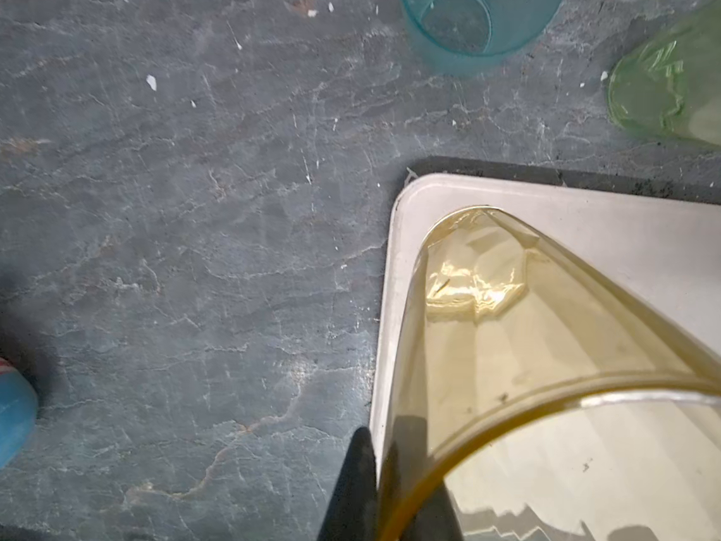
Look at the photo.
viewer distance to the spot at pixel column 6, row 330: 37.8cm.
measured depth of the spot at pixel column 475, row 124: 29.8cm.
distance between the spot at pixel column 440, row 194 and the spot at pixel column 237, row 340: 19.5cm.
